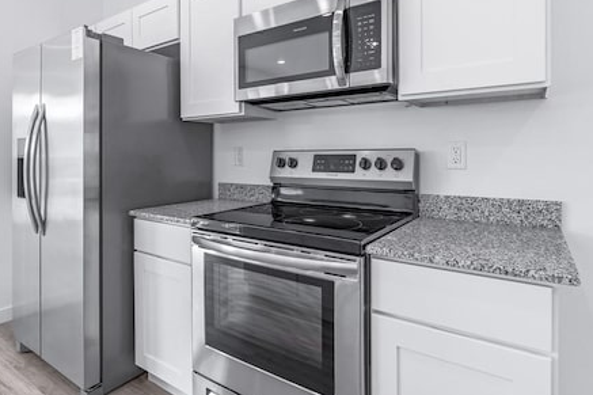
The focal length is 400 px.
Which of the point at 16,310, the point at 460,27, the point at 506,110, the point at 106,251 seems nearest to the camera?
the point at 460,27

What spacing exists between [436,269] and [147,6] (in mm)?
2289

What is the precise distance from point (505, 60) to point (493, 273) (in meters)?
0.71

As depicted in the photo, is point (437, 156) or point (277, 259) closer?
point (277, 259)

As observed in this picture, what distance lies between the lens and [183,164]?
2.37m

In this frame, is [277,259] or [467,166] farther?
[467,166]

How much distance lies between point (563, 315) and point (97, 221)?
2.04m

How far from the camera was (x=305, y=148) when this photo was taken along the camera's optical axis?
7.21 feet

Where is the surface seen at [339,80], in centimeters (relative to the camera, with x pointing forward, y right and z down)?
(158, 17, -47)

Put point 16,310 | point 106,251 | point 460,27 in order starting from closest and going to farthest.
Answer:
1. point 460,27
2. point 106,251
3. point 16,310

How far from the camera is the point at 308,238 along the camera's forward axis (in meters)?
1.40

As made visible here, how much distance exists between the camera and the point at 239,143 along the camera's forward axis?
97.2 inches

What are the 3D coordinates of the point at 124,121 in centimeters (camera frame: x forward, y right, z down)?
(198, -89, -39)

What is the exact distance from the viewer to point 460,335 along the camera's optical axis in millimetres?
1207

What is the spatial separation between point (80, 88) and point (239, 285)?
1208 millimetres

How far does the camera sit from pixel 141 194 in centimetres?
213

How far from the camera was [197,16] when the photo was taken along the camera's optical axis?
211 cm

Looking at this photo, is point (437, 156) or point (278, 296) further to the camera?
point (437, 156)

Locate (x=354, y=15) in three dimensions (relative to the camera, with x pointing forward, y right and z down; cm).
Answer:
(153, 23, -72)

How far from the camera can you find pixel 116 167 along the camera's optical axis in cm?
197

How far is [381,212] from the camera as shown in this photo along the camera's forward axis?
188 cm

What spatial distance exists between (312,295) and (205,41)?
1468 millimetres

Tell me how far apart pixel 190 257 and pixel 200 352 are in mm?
407
